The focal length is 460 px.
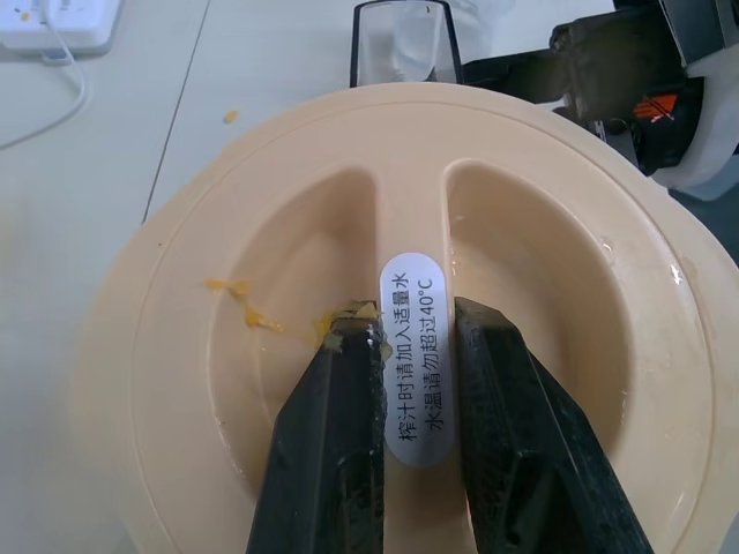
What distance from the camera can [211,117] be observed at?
0.356m

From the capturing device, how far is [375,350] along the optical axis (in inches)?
3.11

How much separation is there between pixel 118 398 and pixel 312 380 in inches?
1.91

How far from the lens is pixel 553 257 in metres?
0.111

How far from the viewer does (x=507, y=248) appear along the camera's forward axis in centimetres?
11.8

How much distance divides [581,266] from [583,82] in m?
0.088

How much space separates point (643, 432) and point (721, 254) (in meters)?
0.046

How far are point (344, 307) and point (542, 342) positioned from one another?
1.96 inches

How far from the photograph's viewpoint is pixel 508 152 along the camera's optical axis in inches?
4.38

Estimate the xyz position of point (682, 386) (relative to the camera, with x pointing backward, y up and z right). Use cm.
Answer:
(-9.1, -2.2, 6.4)

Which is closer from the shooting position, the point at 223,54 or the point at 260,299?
the point at 260,299

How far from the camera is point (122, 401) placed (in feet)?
0.307

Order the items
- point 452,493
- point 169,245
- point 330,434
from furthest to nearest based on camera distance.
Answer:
1. point 169,245
2. point 452,493
3. point 330,434

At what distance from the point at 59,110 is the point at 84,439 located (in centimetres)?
36.4

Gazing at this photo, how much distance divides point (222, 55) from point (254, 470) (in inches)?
15.23

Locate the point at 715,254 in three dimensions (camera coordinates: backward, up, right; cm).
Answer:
(-10.1, 0.5, 7.9)

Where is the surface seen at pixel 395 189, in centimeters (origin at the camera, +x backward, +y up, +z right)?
(-10.5, 2.0, 0.6)

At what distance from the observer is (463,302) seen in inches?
3.76

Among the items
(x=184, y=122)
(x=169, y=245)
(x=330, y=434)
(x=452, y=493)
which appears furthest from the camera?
(x=184, y=122)

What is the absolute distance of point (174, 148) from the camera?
1.122ft

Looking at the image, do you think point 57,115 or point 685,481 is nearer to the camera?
point 685,481

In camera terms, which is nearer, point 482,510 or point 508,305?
point 482,510

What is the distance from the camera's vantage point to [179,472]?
0.088 m
